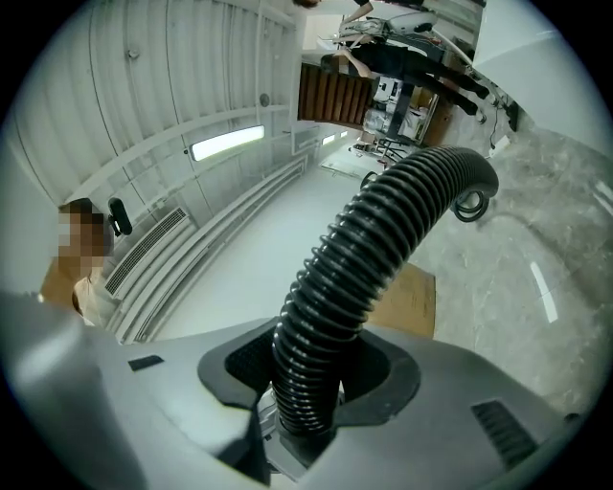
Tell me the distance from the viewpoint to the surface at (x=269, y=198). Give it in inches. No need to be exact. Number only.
115
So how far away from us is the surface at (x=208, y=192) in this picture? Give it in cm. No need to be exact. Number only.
178
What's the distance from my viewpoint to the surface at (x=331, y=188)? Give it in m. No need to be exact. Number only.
3.37
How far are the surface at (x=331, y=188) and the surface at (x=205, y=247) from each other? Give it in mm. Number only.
2947
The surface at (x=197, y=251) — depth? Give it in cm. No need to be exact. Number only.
163
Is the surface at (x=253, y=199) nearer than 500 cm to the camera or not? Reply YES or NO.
YES
